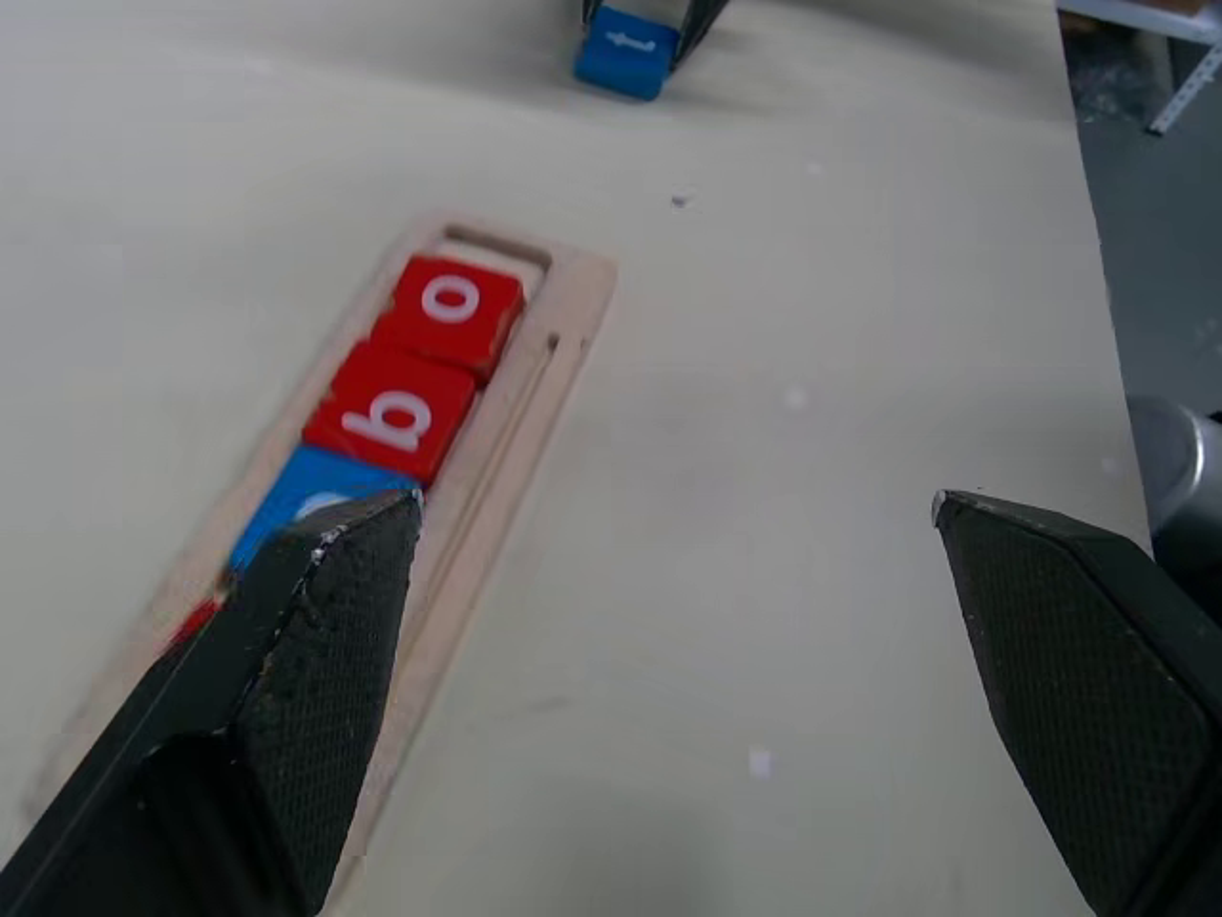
distance from camera to the blue block at (625, 56)? Tell me briefly.
=> The z-distance from the camera to the blue block at (625, 56) is 25.1 centimetres.
How wide is the red block at (392, 411) from the gripper's point of view? Tell me briefly.
=> For the red block at (392, 411), the width is 3.1 centimetres.
So how far away from us is the red block at (392, 411) in this picture? Tell me briefly.
=> The distance between the lens and the red block at (392, 411) is 17.6 centimetres.
